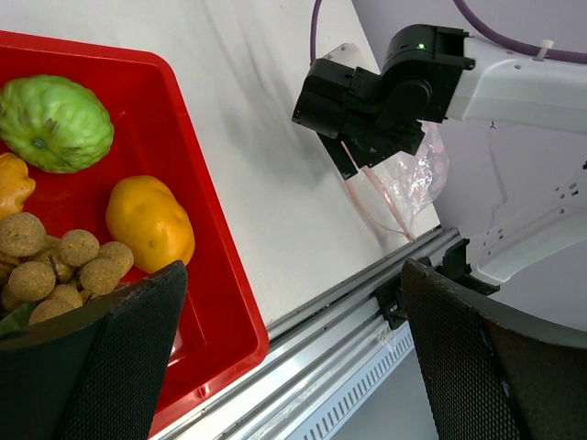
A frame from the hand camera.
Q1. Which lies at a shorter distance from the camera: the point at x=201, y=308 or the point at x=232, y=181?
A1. The point at x=201, y=308

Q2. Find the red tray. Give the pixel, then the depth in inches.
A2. x=220, y=302, 12.9 inches

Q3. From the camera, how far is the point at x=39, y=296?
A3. About 8.4 inches

